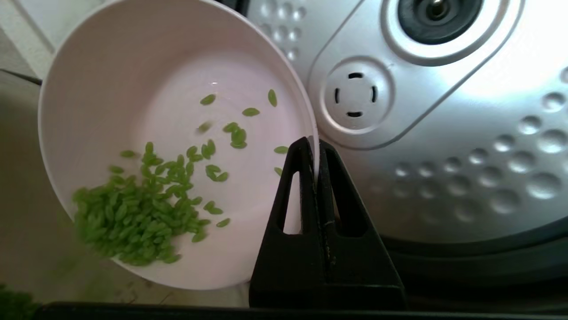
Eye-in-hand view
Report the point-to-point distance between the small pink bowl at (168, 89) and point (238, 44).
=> Approximately 5.3 centimetres.
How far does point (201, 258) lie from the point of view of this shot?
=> That's 16.4 centimetres.
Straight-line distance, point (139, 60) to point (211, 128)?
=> About 5.1 centimetres, straight-line.
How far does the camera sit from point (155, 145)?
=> Maybe 17.5 centimetres.
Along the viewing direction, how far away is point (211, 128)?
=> The camera is 17.0 centimetres from point (211, 128).
